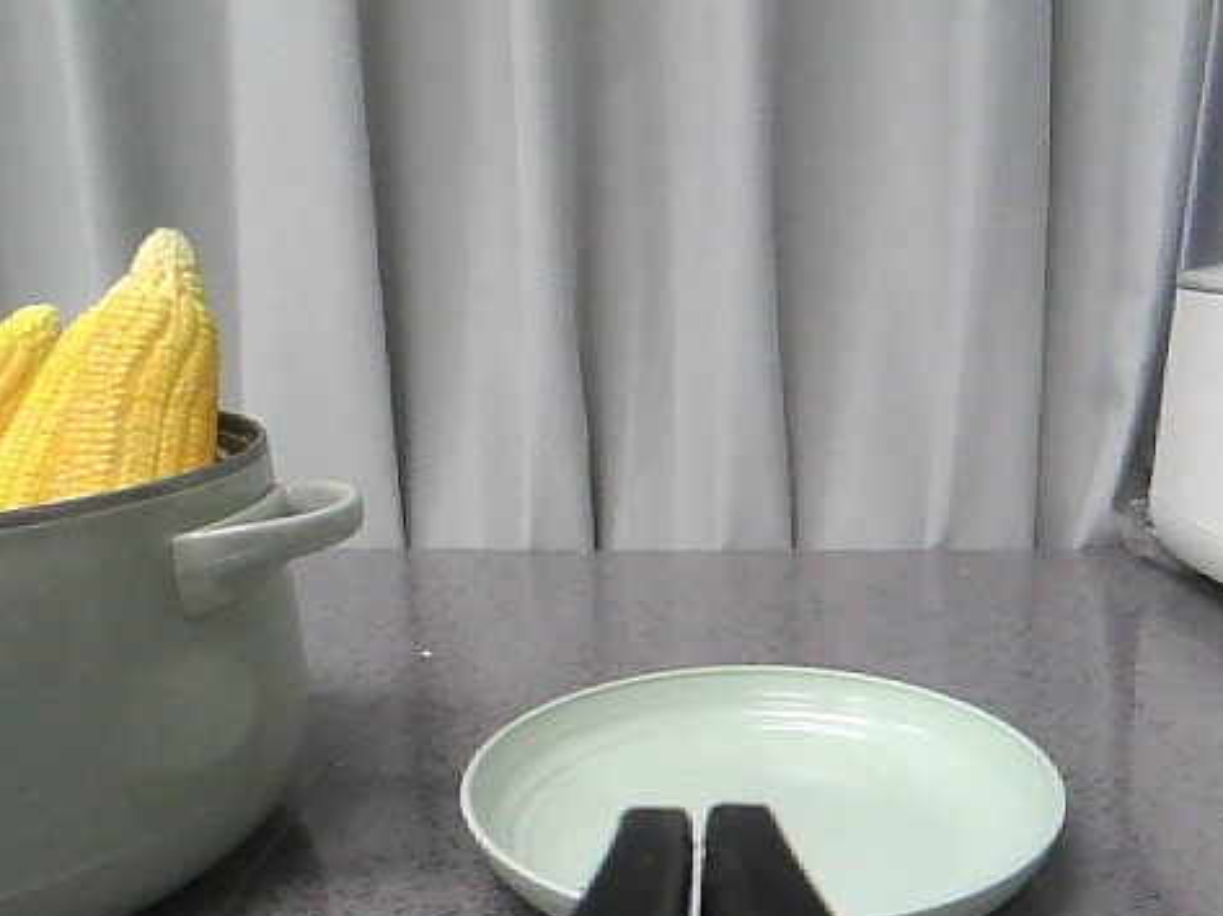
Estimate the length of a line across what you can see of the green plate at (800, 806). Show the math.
Real size ≈ 19.2 cm
Edge pixels: (471, 766), (1056, 838)
Size in the image = √((1056 − 471)² + (838 − 766)²) = 589 px
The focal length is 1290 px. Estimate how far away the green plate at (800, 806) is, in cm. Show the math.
Distance from the camera = focal length × real size ÷ size in the image = 1290 × 19.2 ÷ 589 = 42.1 cm
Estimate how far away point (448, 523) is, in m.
0.831
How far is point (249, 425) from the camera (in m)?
0.457
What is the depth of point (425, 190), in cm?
77.5
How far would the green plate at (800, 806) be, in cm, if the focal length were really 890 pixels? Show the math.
Distance from the camera = focal length × real size ÷ size in the image = 890 × 19.2 ÷ 589 = 29.0 cm
